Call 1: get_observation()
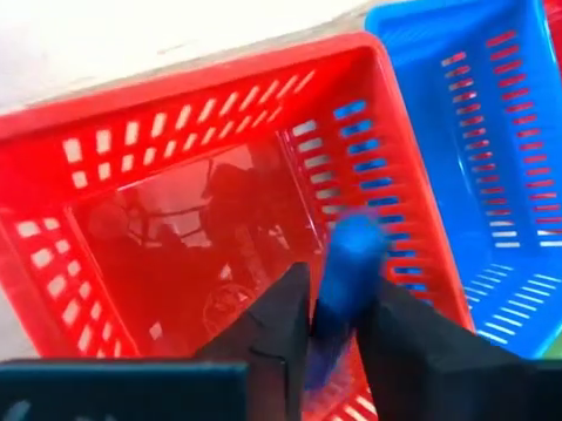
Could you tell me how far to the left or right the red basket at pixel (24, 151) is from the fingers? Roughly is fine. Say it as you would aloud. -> left seven centimetres
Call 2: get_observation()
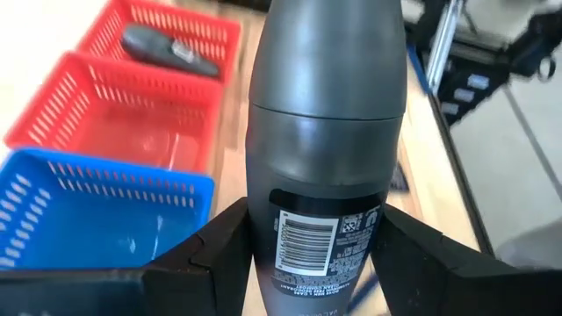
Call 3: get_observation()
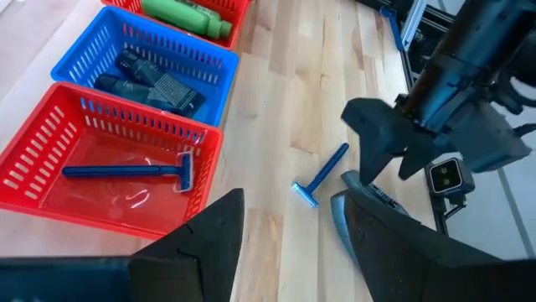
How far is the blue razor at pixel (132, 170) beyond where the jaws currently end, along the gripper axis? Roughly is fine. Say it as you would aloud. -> fourteen centimetres
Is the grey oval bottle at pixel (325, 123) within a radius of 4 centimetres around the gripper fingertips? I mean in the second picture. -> no
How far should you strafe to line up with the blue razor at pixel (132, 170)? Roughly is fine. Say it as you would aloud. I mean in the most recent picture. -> left fourteen centimetres
